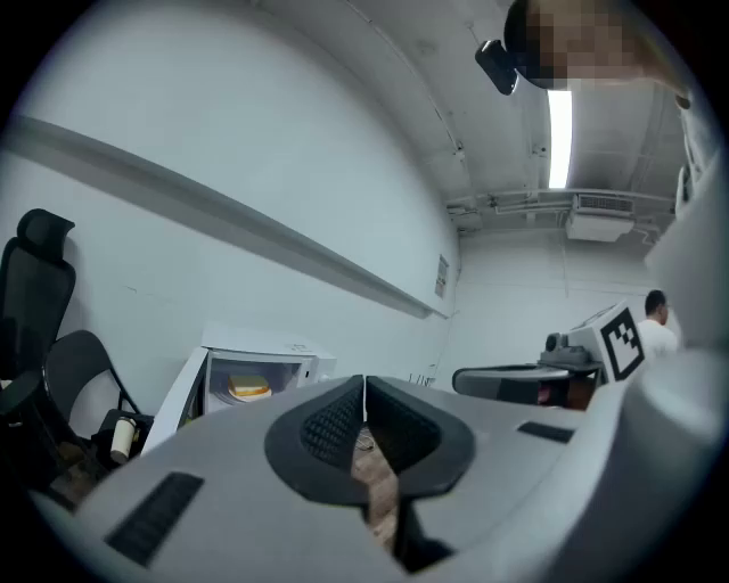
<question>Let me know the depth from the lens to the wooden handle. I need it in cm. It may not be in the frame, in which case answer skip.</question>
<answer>skip</answer>
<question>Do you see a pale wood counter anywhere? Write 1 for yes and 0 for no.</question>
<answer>0</answer>
